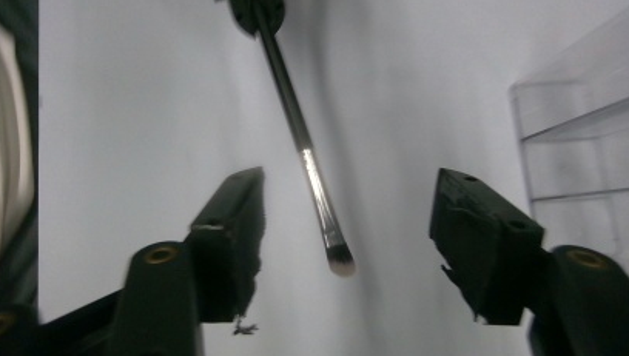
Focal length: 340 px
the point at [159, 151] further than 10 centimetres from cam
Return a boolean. true
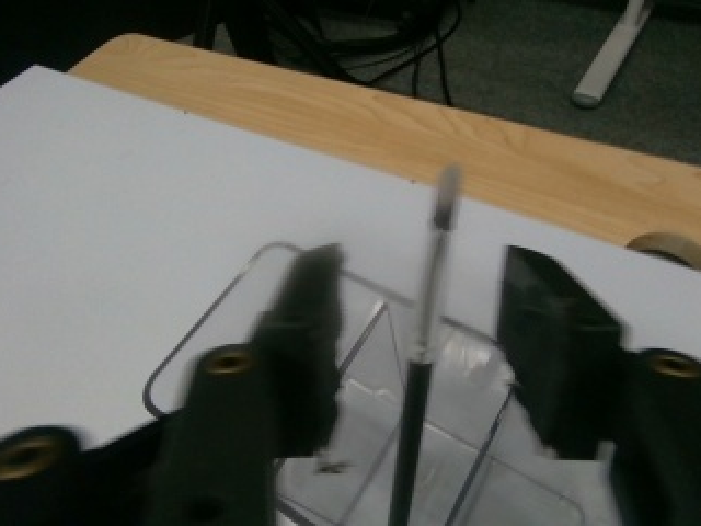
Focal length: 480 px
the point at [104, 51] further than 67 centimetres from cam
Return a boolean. false
